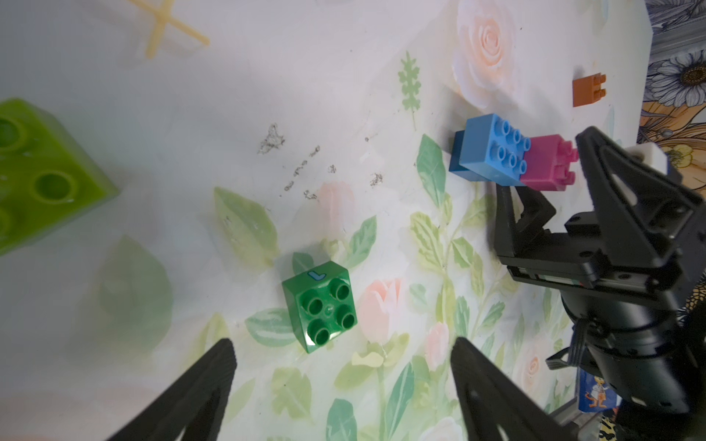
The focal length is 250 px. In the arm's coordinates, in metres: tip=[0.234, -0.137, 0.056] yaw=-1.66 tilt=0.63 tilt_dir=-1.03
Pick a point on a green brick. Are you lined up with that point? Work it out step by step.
Green brick: at (320, 300)
Spot straight below the gripper: (313, 316)
Gap right in the image ≈ 0.004 m
Gap up in the image ≈ 0.006 m
Image right, in the arm's axes = (cos(yaw), sin(yaw)) = (cos(-1.66), sin(-1.66)) = (-0.089, -0.996)
Image up, in the arm's axes = (-sin(yaw), cos(yaw)) = (0.996, -0.089)
Move = gap right · image right + gap up · image up = 0.004 · (-0.089, -0.996) + 0.006 · (0.996, -0.089) = (0.006, -0.005) m
Goal = tip + move = (0.234, -0.137) + (0.006, -0.005) = (0.240, -0.142) m
Distance to move = √(0.006² + (-0.005)²) = 0.008 m
Lined up (within 0.02 m)? 0.008 < 0.02, so yes
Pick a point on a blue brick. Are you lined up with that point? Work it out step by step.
Blue brick: at (494, 146)
Spot straight below the gripper: (313, 316)
Gap right in the image ≈ 0.134 m
Gap up in the image ≈ 0.085 m
Image right, in the arm's axes = (cos(yaw), sin(yaw)) = (cos(-1.66), sin(-1.66)) = (-0.089, -0.996)
Image up, in the arm's axes = (-sin(yaw), cos(yaw)) = (0.996, -0.089)
Move = gap right · image right + gap up · image up = 0.134 · (-0.089, -0.996) + 0.085 · (0.996, -0.089) = (0.073, -0.141) m
Goal = tip + move = (0.234, -0.137) + (0.073, -0.141) = (0.307, -0.278) m
Distance to move = √(0.073² + (-0.141)²) = 0.159 m
Lined up (within 0.02 m)? 0.159 ≥ 0.02, so no
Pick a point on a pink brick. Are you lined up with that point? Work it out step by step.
Pink brick: at (552, 153)
Spot straight below the gripper: (313, 316)
Gap right in the image ≈ 0.177 m
Gap up in the image ≈ 0.080 m
Image right, in the arm's axes = (cos(yaw), sin(yaw)) = (cos(-1.66), sin(-1.66)) = (-0.089, -0.996)
Image up, in the arm's axes = (-sin(yaw), cos(yaw)) = (0.996, -0.089)
Move = gap right · image right + gap up · image up = 0.177 · (-0.089, -0.996) + 0.080 · (0.996, -0.089) = (0.064, -0.183) m
Goal = tip + move = (0.234, -0.137) + (0.064, -0.183) = (0.298, -0.320) m
Distance to move = √(0.064² + (-0.183)²) = 0.194 m
Lined up (within 0.02 m)? 0.194 ≥ 0.02, so no
